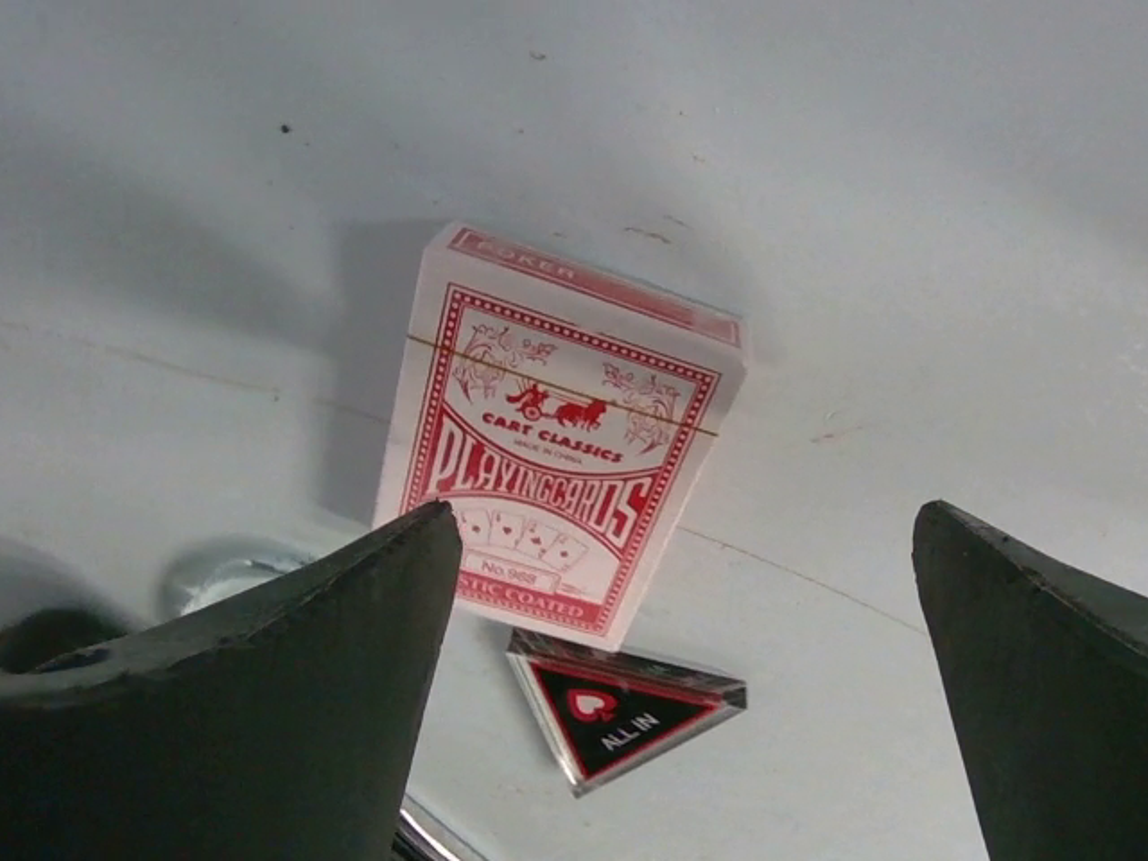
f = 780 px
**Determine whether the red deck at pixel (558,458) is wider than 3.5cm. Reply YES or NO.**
YES

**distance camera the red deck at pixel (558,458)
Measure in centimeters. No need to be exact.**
17cm

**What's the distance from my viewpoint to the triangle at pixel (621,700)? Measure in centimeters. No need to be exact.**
22cm

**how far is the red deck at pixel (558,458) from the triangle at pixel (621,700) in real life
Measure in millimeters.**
93mm

